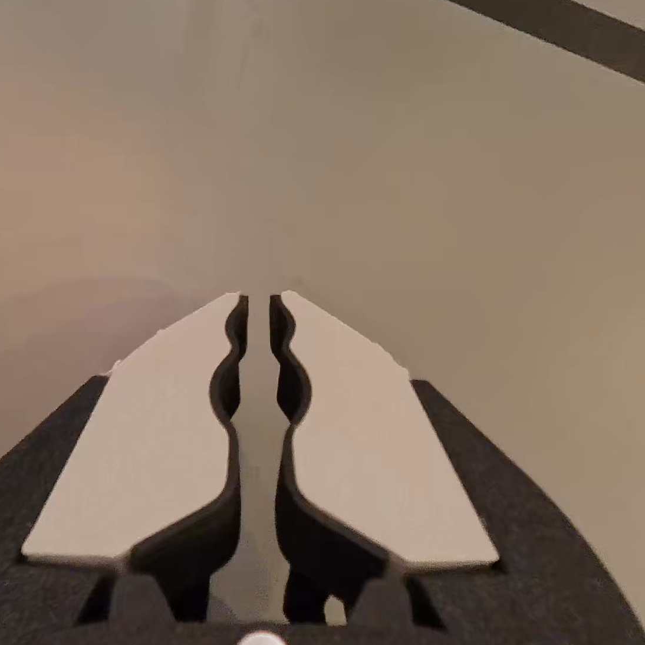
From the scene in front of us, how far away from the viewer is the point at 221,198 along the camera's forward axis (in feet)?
0.657

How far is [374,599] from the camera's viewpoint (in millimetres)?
58

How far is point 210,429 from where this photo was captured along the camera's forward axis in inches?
3.14

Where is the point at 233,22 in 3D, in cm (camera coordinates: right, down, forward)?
(-4.7, -15.3, 24.4)

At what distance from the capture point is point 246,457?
0.161 metres

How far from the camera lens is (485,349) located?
203 mm

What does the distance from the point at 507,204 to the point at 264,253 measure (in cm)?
12.0

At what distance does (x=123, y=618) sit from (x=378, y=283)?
0.166 m

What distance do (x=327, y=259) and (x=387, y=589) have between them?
154 millimetres

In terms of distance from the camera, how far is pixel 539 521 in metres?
0.073

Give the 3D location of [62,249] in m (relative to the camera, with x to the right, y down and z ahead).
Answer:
(-0.102, -0.028, 0.173)

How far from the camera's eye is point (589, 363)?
0.212 metres

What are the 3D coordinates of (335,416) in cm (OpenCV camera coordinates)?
(0.2, 1.7, 8.6)

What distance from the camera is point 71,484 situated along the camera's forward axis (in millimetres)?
67

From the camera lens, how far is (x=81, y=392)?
0.084 meters
